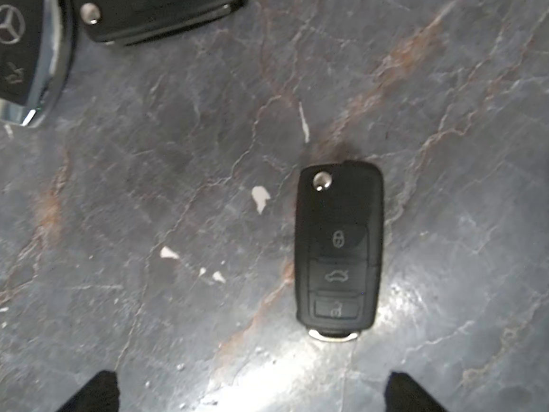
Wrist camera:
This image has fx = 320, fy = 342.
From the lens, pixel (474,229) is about 13.7 centimetres away.
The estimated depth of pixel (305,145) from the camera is 13.2 centimetres.
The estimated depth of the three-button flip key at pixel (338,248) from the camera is 12.1 centimetres.
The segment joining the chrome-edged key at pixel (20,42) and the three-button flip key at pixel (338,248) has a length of 13.7 centimetres.
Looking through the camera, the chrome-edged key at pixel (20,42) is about 11.1 centimetres away.
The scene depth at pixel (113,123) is 13.0 centimetres.
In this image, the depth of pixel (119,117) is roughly 13.0 centimetres.
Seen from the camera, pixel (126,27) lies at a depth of 11.1 centimetres.
